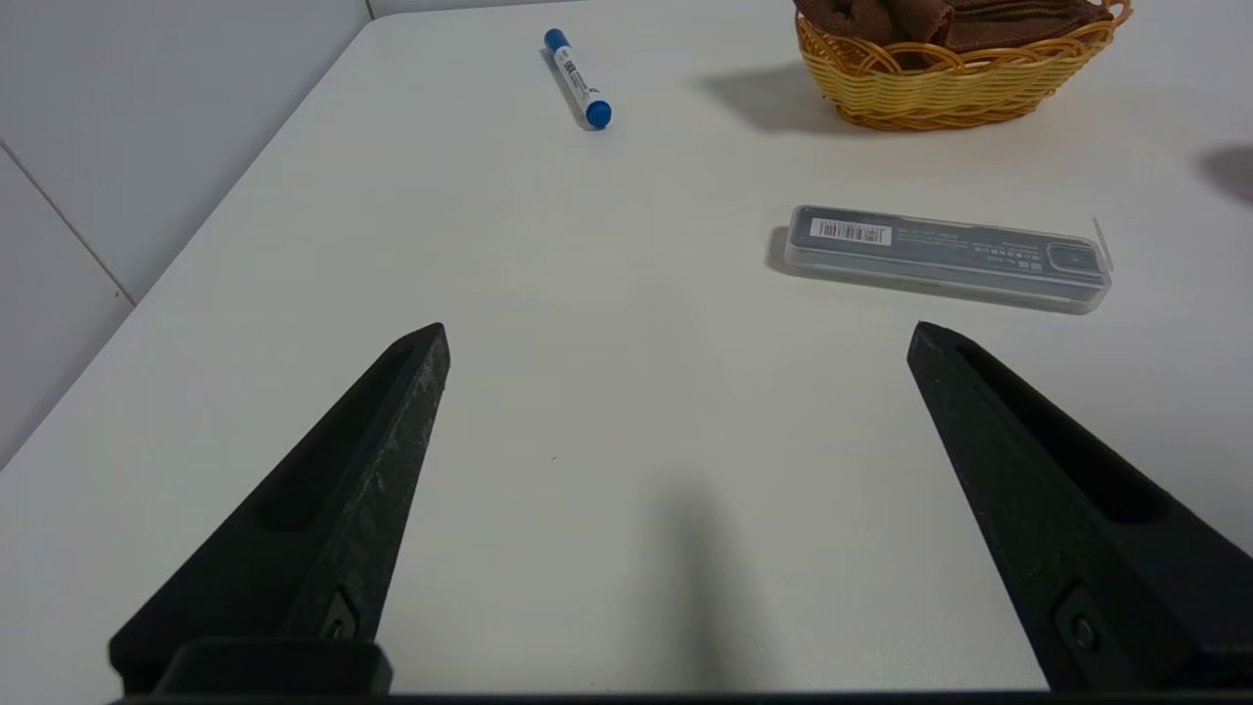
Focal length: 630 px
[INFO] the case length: 5 inches
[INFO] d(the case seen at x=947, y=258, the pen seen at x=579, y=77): 10 inches
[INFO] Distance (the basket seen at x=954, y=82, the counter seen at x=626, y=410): 10 inches
